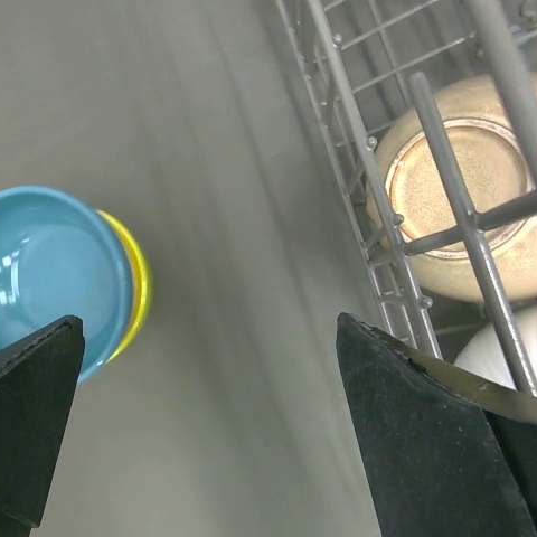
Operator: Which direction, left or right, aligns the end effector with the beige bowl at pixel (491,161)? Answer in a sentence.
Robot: To line up with the beige bowl at pixel (491,161), the gripper must shift right.
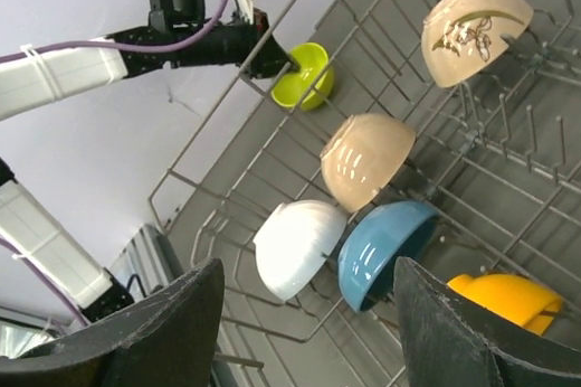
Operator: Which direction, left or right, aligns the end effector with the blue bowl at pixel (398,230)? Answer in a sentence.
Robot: To line up with the blue bowl at pixel (398,230), the gripper must shift right.
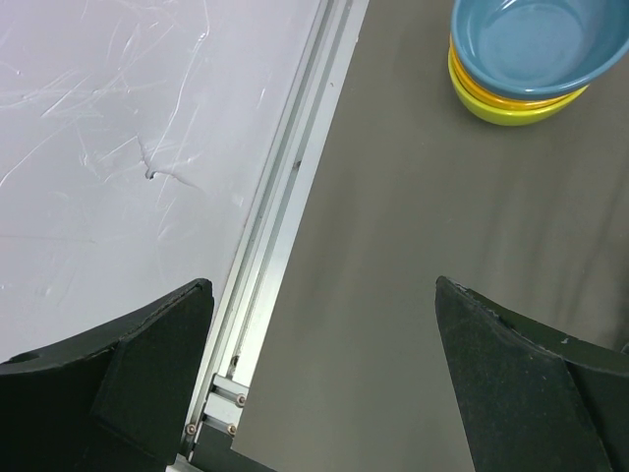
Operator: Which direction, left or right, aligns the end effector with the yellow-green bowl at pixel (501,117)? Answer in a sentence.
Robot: To line up with the yellow-green bowl at pixel (501,117), the gripper must shift right.
